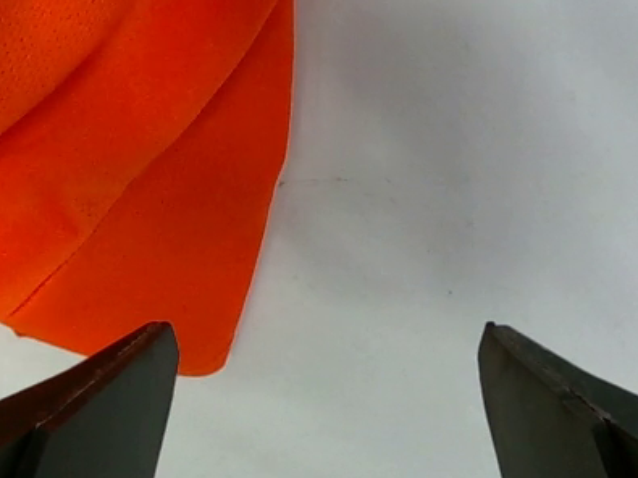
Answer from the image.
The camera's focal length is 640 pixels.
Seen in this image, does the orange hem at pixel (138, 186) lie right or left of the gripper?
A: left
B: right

A

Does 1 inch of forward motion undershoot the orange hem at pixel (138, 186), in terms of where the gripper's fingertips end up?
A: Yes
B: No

A

